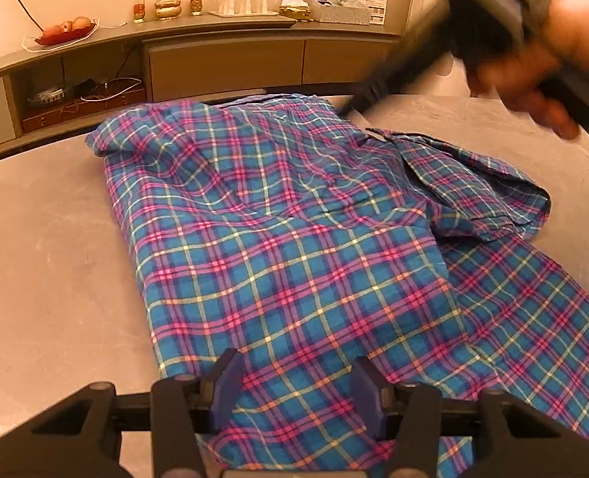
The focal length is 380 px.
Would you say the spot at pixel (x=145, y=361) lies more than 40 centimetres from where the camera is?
Nope
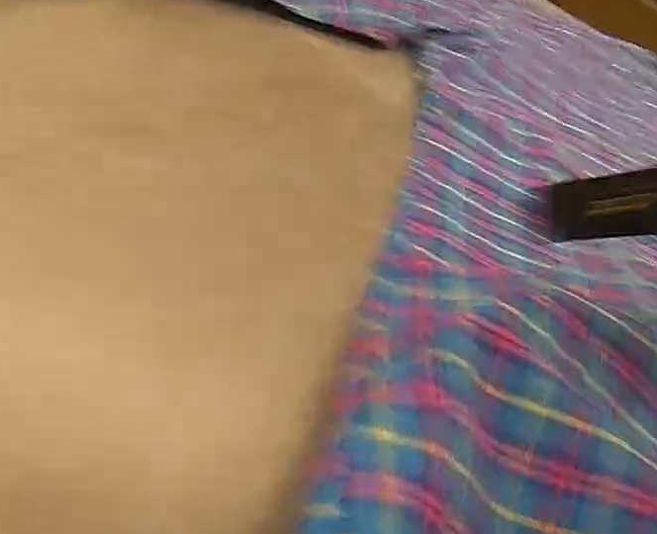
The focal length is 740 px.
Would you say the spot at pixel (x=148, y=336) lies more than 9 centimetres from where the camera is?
Yep
